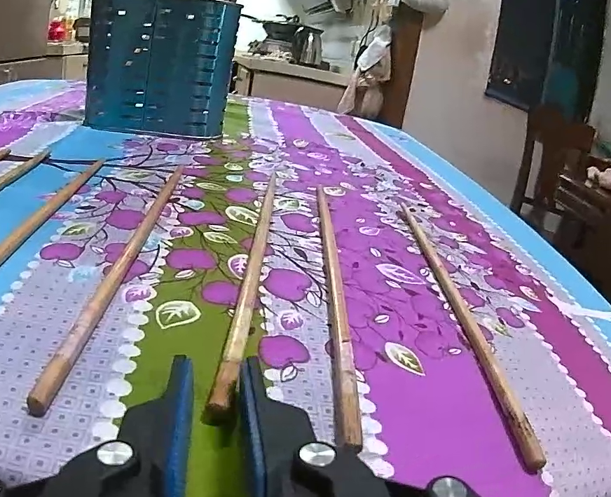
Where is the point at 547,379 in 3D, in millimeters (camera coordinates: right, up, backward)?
(118, -58, -175)

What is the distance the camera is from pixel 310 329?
17.0 centimetres

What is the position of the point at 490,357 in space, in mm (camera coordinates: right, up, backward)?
(82, -45, -172)

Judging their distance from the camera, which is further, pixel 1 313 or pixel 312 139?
pixel 312 139

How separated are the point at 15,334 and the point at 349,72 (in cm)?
227.0

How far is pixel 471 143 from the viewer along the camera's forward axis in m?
1.718

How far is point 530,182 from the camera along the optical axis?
1.813m

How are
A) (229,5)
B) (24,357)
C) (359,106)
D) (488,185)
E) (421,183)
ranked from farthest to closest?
(488,185)
(359,106)
(421,183)
(229,5)
(24,357)

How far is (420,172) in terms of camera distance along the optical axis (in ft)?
1.608

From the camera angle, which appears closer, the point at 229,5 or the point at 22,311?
the point at 22,311

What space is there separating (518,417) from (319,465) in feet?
0.339

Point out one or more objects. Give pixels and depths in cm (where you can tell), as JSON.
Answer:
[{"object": "upright perforated blue utensil holder", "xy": [162, 64], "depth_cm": 36.4}, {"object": "worktop", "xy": [600, 327]}, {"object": "floral tablecloth", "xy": [460, 257], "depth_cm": 27.9}]

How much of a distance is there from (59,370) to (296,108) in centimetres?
71.6

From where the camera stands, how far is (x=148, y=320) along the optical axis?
14.9cm

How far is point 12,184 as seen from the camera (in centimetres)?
22.9

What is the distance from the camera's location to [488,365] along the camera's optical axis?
0.553ft

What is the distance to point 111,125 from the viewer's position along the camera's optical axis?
385 mm

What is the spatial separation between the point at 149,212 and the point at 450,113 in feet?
5.455
